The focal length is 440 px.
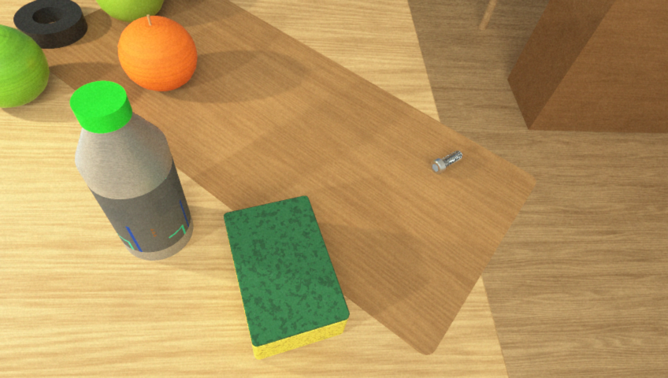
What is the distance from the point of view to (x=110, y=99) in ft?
0.826

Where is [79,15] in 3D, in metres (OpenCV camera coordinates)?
(-0.289, -0.197, 0.498)

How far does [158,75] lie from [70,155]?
111 millimetres

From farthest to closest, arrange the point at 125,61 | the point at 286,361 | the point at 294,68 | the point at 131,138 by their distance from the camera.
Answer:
the point at 294,68, the point at 125,61, the point at 286,361, the point at 131,138

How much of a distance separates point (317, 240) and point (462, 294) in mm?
134

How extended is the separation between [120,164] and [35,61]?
0.232 metres

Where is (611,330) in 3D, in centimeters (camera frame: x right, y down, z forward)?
(65.0, 33.1, 102.6)

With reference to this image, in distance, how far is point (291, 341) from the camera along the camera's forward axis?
0.308 meters

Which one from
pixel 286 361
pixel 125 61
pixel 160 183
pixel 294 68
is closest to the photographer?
pixel 160 183

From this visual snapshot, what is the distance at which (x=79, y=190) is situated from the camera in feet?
1.277

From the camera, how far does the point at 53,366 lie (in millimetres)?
307

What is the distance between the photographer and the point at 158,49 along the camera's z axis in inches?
16.39

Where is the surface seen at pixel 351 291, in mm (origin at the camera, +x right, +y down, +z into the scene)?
(15, 84, 360)

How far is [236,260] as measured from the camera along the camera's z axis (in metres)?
0.322

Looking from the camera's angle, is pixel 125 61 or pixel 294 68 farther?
pixel 294 68

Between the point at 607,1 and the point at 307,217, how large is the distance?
1.077 meters

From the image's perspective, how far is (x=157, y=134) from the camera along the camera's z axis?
28.9 cm

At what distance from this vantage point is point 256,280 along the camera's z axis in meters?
0.315

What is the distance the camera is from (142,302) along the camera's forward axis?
33.9 cm

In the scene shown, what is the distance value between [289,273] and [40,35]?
15.62 inches

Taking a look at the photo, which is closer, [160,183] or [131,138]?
[131,138]

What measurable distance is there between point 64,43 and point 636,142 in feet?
5.127

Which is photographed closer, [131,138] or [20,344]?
[131,138]
